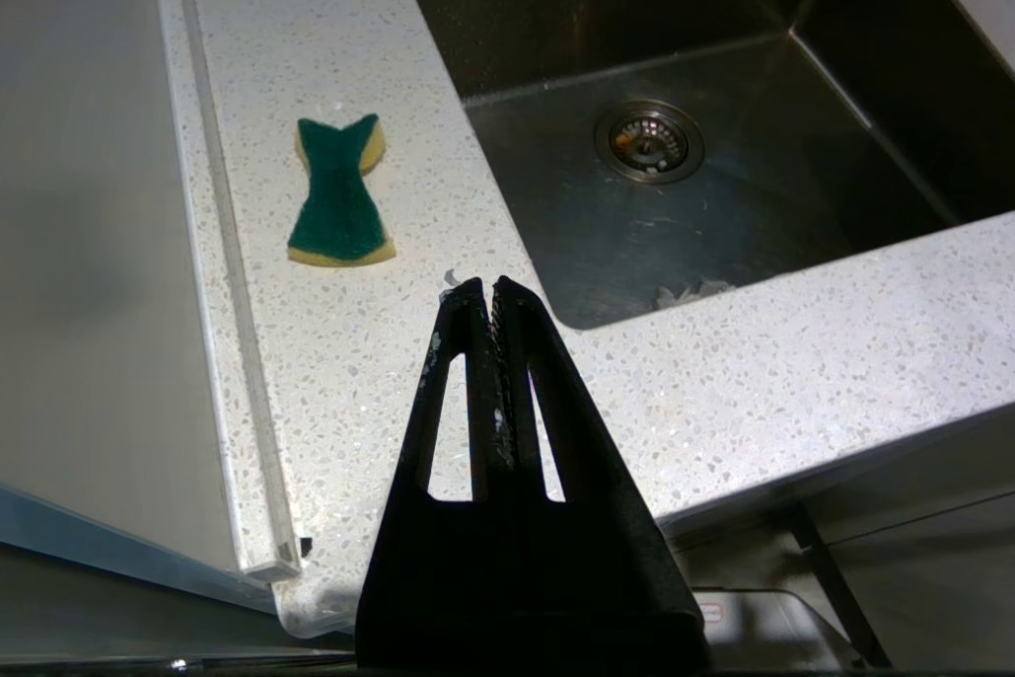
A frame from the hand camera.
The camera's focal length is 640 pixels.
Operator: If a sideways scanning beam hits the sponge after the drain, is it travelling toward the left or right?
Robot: left
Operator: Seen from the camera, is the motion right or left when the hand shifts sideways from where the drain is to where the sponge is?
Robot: left
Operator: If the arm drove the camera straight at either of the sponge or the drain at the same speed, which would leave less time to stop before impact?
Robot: the sponge
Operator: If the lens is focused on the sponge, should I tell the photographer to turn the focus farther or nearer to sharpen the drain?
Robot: farther
